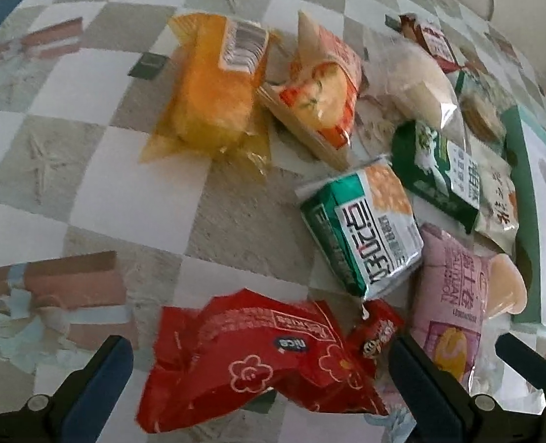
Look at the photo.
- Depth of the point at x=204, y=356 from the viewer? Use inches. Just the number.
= 3.4
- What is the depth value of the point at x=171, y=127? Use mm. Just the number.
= 129
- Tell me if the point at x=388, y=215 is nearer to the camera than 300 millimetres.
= yep
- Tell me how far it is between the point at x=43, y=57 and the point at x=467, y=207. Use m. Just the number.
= 0.325
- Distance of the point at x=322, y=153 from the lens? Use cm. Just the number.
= 16.9
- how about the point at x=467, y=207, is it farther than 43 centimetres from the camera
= nope
